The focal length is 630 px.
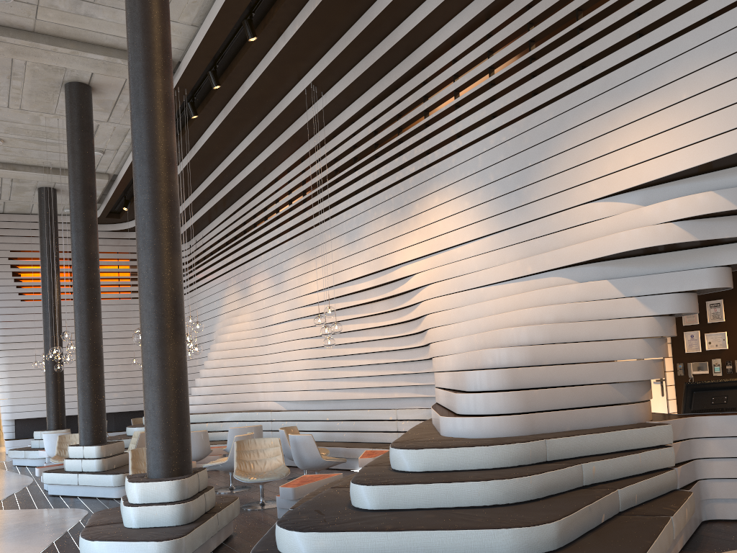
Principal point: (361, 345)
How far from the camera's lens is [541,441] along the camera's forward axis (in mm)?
4599

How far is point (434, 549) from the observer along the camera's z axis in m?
3.62

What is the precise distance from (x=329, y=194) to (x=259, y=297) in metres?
3.27

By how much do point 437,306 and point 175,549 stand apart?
424 centimetres

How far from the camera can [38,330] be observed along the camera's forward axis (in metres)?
16.5

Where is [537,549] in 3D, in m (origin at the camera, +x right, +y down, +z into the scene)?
(1.00, 1.15, 3.58)

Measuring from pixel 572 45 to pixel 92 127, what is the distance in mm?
6966

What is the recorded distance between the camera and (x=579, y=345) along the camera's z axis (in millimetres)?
5357

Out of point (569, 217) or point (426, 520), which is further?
point (569, 217)

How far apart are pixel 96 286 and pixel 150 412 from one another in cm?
470

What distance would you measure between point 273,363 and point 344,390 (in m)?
2.47

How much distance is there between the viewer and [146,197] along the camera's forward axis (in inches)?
211

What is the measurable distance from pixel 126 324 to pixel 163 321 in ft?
41.9

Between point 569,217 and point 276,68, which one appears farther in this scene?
point 276,68

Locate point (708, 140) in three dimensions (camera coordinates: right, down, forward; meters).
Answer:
(2.60, -1.53, 4.75)

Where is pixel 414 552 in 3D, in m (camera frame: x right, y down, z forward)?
(0.30, 1.19, 3.64)

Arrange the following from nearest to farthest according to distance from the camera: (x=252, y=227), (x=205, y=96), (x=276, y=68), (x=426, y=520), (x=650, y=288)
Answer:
(x=426, y=520)
(x=650, y=288)
(x=276, y=68)
(x=205, y=96)
(x=252, y=227)

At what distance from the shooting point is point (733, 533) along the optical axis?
5.10m

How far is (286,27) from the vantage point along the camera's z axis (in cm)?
810

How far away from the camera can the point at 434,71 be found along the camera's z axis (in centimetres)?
767

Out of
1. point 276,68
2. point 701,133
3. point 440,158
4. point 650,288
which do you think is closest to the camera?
point 701,133

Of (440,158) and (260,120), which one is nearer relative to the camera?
(440,158)

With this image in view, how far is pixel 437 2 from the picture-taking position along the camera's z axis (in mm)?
6887
